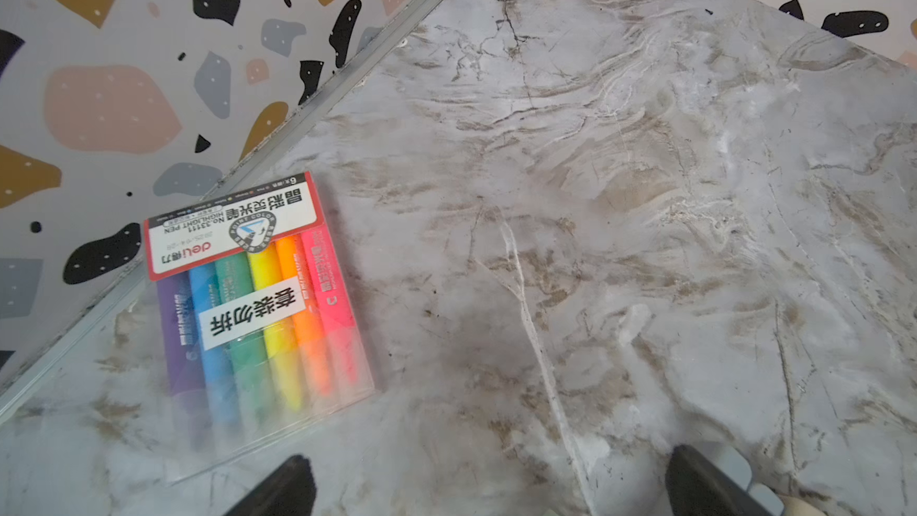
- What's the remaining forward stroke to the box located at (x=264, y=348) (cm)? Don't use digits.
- Eight centimetres.
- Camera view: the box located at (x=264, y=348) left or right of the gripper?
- Left.
